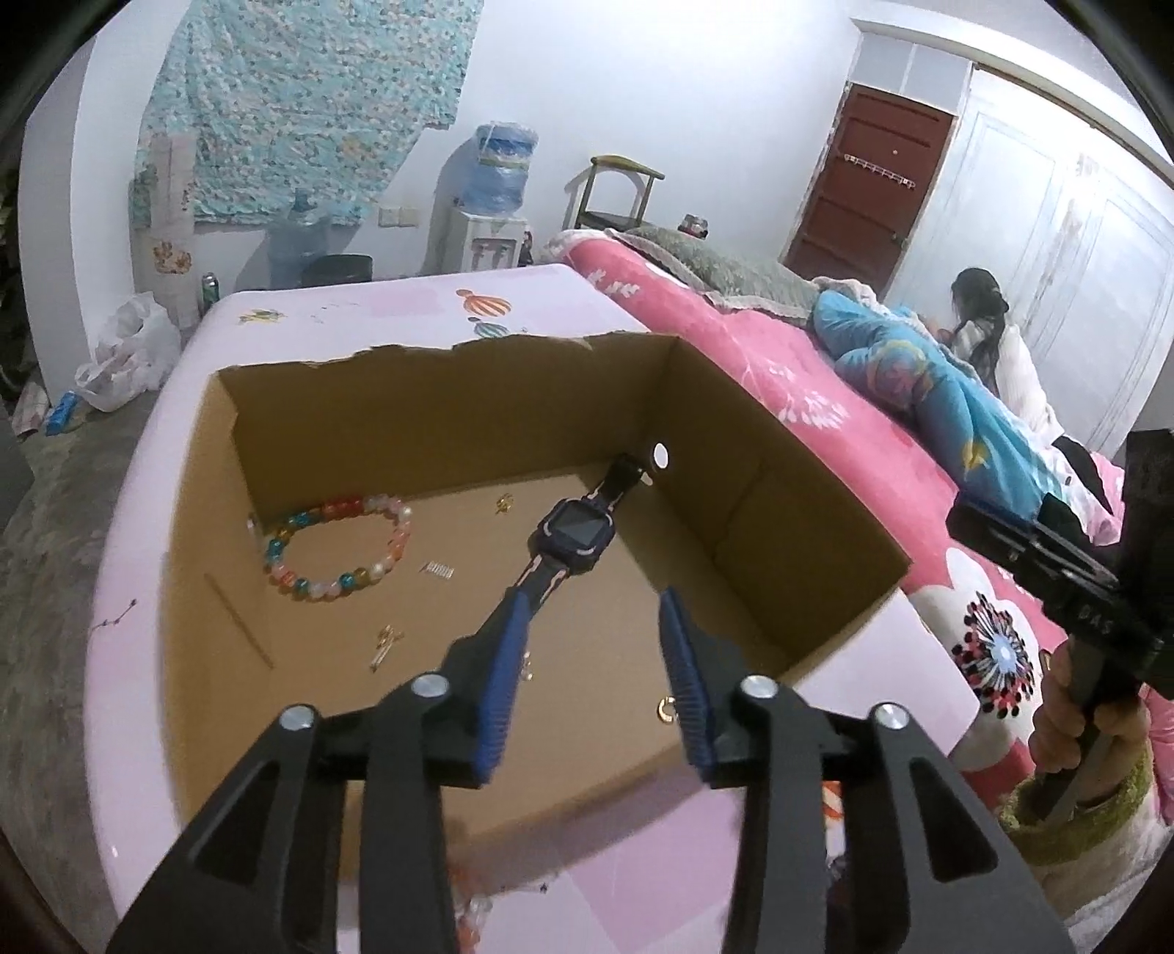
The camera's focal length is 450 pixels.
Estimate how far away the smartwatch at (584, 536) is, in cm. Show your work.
True size ~ 4.3 cm
Opposite edges: (553, 507), (602, 552)
Apparent size = sqrt((602 - 553)**2 + (552 - 507)**2) = 67 px
Depth = focal length * true size / apparent size = 450 * 4.3 / 67 = 28.9 cm
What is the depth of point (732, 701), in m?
0.071
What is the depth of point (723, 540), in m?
0.297
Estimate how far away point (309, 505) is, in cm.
24.3
